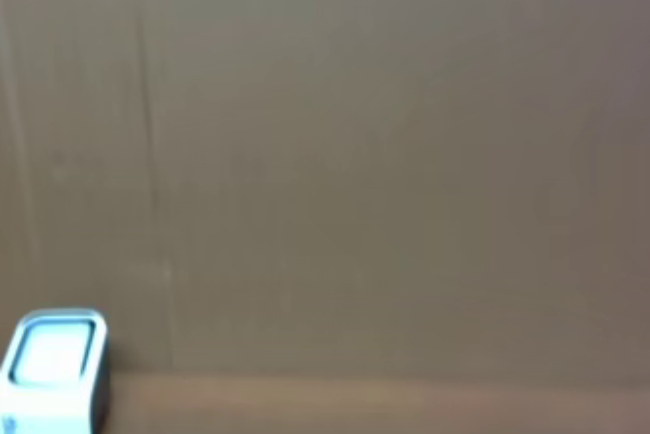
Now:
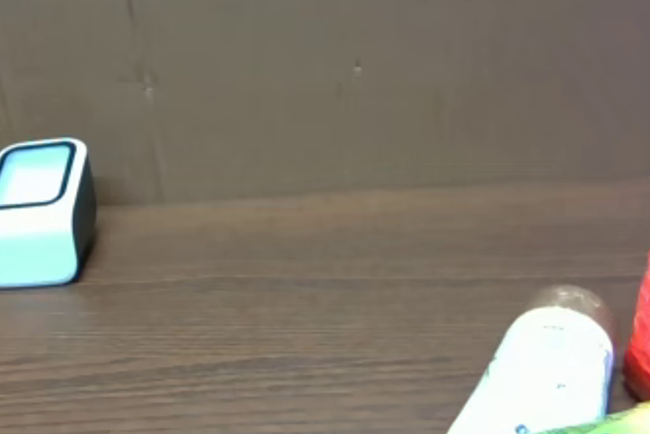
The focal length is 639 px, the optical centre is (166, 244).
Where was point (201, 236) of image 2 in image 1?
[209, 417]
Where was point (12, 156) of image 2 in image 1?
[36, 328]
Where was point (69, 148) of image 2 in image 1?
[90, 325]
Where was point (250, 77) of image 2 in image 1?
[262, 267]
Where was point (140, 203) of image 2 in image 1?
[151, 370]
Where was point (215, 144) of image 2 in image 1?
[225, 322]
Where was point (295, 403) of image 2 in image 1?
out of view
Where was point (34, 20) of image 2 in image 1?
[66, 200]
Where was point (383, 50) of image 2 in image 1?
[386, 254]
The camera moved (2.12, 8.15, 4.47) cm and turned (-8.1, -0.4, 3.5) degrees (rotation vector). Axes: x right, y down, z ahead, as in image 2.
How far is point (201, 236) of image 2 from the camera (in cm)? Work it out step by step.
In image 1: (209, 417)
Lens distortion: small
Corrected for the turn = (209, 417) rotated by (8.1, 0.4, -3.5) degrees = (220, 320)
Disparity in y = 320 - 236 = 84 px
Pixels from centre = 320 - 244 = 76 px
Depth = (focal length * move down - pixels from centre * move ahead) / disparity = (639 * 8.15 - 76 * 4.47) / 84 = (5207.85 - 339.72) / 84 = 4868.13 / 84 = 58.0 cm
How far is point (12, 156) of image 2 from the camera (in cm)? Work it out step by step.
In image 1: (36, 328)
Lens distortion: small
Corrected for the turn = (36, 328) rotated by (8.1, 0.4, -3.5) degrees = (44, 245)
Disparity in y = 245 - 156 = 89 px
Pixels from centre = 245 - 244 = 1 px
Depth = (focal length * move down - pixels from centre * move ahead) / disparity = (639 * 8.15 - 1 * 4.47) / 89 = (5207.85 - 4.47) / 89 = 5203.38 / 89 = 58.5 cm
